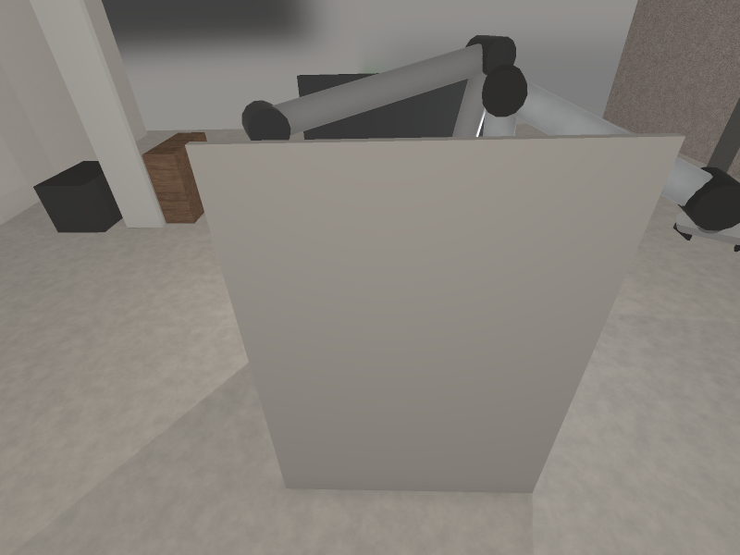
> Judge whether pixel [671, 183] lies more than 60 inches away from the camera. Return a boolean.
false
> Using depth, how far is pixel [20, 455] from pixel [309, 368], in inches?
53.6 inches
> I want to know how far pixel [265, 357] is from the camera. Answer in inches.
38.7 inches
> Does pixel [20, 455] appear deeper in the image than pixel [302, 167]? Return a boolean.
true
> I'd like the distance from the camera to pixel [365, 334]. Answer in inches.
36.5 inches
> Tell me the distance from the viewpoint to pixel [457, 62]. Answer in inches.
35.3 inches
> In this picture, how far from the camera is pixel [309, 368], in inches?
39.5 inches
